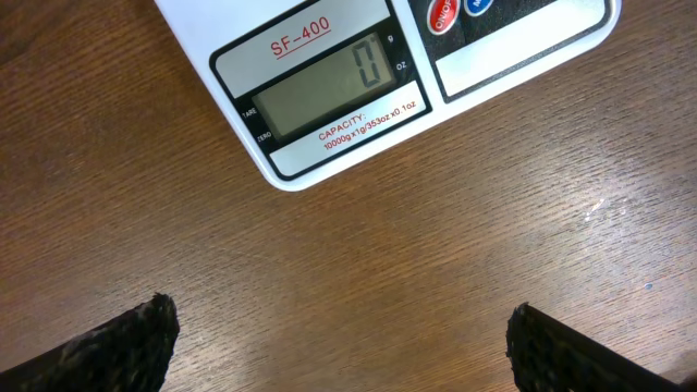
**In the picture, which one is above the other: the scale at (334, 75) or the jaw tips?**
the scale at (334, 75)

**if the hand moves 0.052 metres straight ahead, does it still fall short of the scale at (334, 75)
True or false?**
true

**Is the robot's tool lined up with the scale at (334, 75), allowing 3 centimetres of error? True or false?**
false

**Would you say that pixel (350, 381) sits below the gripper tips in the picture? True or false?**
true

